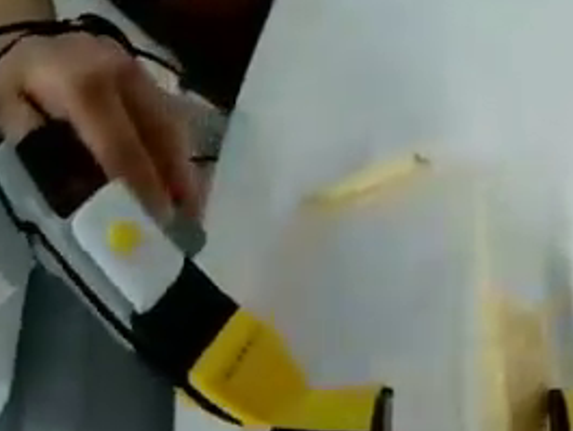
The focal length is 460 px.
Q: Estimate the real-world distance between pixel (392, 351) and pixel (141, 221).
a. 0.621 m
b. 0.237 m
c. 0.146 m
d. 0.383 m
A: c
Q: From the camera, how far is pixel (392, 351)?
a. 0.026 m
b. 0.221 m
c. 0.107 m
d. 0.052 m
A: b
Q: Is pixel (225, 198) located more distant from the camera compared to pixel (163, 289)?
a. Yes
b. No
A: a
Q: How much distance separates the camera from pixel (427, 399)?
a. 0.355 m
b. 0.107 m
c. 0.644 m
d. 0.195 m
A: d
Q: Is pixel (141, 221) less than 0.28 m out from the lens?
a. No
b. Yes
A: b
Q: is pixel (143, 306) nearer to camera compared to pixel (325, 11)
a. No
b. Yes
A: b
